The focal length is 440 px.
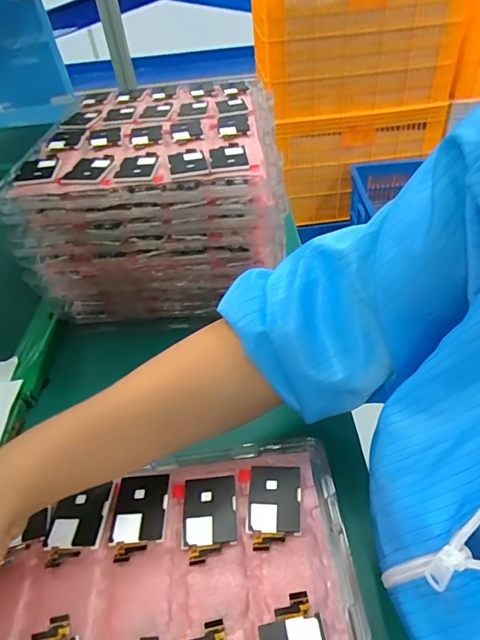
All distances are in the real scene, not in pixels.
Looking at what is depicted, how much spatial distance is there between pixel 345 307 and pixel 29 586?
0.841 feet

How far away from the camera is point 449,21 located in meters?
1.282

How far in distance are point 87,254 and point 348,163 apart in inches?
51.88

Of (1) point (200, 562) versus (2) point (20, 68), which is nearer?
(1) point (200, 562)

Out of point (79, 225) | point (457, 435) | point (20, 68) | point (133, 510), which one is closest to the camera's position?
point (457, 435)

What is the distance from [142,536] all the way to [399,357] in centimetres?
19.8

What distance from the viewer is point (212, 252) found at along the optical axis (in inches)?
17.05

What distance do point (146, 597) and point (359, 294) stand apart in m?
0.217

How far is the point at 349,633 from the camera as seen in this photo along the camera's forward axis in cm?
22.4

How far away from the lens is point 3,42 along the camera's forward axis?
3.305 ft

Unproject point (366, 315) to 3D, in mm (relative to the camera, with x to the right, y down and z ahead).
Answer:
(75, -2, 255)

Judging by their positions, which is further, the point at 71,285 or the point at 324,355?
the point at 71,285

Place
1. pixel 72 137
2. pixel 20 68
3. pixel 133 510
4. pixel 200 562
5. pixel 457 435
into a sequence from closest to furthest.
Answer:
pixel 457 435 → pixel 200 562 → pixel 133 510 → pixel 72 137 → pixel 20 68

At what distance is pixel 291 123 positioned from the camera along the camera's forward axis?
145.6 centimetres

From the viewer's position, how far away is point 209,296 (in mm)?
464

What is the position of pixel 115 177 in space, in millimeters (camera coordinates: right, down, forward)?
(-110, -124, 406)

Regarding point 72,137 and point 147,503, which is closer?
point 147,503

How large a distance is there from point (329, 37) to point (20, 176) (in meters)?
1.193

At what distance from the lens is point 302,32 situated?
1.279 m

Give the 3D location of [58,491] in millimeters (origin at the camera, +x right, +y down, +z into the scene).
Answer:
(-103, 98, 247)

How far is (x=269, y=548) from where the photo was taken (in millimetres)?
258

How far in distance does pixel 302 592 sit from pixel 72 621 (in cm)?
13.1

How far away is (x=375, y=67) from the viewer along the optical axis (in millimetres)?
1364
